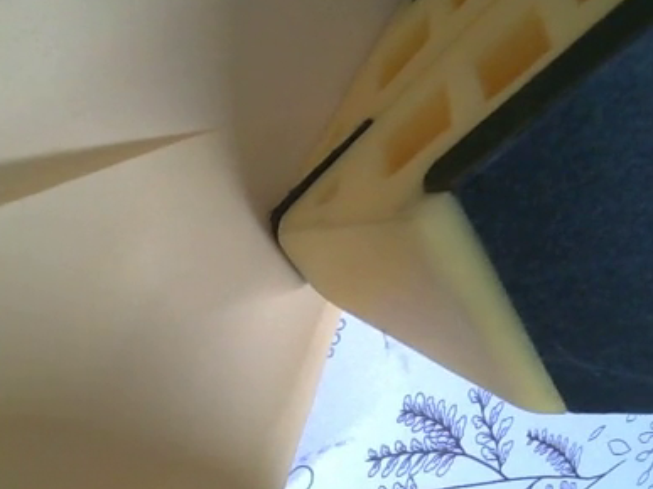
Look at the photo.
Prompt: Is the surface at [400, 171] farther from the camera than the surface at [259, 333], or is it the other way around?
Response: For the surface at [400, 171] versus the surface at [259, 333], the deeper object is the surface at [259, 333].

